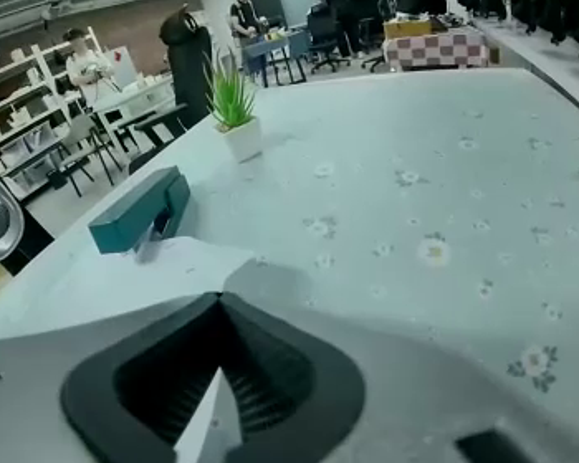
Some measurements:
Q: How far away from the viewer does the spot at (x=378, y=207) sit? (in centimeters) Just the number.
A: 20.0
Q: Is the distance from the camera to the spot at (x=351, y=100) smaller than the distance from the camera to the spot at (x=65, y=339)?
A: no
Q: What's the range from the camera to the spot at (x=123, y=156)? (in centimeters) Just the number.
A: 223.5
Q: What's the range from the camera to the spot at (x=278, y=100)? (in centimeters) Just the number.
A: 44.4
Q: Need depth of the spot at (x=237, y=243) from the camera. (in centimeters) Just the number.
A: 19.9
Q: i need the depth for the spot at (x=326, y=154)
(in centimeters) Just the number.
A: 26.9
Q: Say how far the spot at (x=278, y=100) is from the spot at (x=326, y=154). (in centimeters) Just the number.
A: 25.1
